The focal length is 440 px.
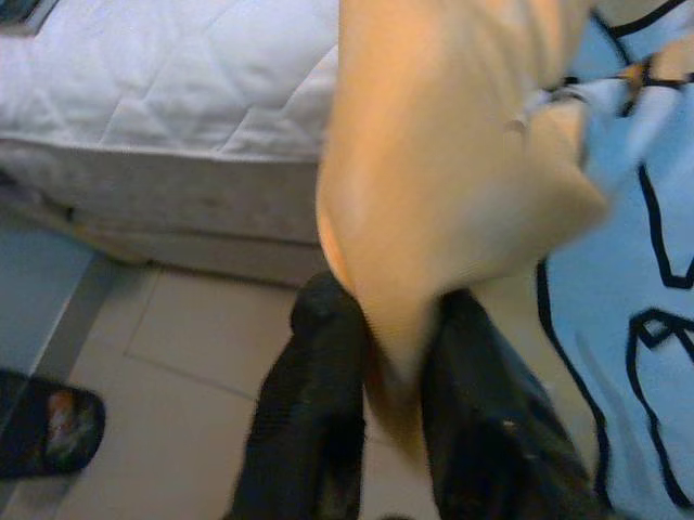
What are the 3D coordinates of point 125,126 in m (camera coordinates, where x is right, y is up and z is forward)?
(-0.297, 0.175, 0.576)

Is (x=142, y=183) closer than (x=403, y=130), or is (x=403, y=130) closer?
(x=403, y=130)

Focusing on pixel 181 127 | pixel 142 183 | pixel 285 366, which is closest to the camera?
pixel 285 366

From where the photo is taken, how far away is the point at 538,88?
0.394 ft

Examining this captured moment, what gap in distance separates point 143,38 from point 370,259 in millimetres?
548

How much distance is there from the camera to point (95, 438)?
1011mm

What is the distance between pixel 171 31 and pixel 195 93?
68 millimetres

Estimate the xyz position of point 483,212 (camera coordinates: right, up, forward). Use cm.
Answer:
(2.2, 0.7, 7.2)

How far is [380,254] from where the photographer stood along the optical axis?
0.231 feet

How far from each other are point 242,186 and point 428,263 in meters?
0.574

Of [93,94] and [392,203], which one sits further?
[93,94]

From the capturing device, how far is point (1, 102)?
2.200 ft

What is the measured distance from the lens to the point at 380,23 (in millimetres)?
84

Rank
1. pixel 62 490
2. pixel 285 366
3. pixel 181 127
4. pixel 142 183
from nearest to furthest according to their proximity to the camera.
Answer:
pixel 285 366 < pixel 181 127 < pixel 142 183 < pixel 62 490

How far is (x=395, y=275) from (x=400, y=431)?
0.033 metres

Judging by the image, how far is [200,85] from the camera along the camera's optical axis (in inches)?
18.63

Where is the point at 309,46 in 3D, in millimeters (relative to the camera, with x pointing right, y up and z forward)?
(-36, 190, 390)

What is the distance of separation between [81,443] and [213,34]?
0.980 meters

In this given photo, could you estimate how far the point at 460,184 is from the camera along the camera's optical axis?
71mm

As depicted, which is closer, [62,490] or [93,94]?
[93,94]

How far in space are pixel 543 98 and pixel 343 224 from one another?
0.080 metres

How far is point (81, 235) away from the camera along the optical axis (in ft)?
3.386

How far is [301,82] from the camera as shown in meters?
0.408
